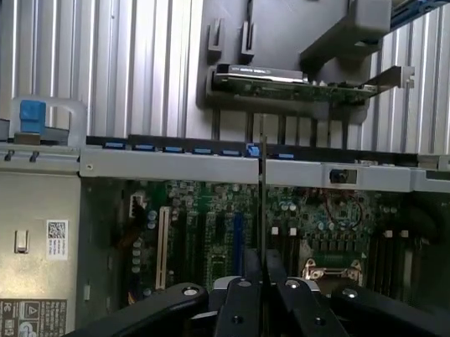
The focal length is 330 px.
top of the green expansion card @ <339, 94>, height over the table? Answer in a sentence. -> Measured up from the table, the highest point of the green expansion card @ <339, 94> is at 84mm.
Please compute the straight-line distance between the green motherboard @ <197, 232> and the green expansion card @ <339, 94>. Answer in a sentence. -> The vector from the green motherboard @ <197, 232> to the green expansion card @ <339, 94> has a length of 211mm.
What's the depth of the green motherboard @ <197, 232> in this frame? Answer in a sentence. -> Along the camera's viewing axis, the green motherboard @ <197, 232> is 368mm out.
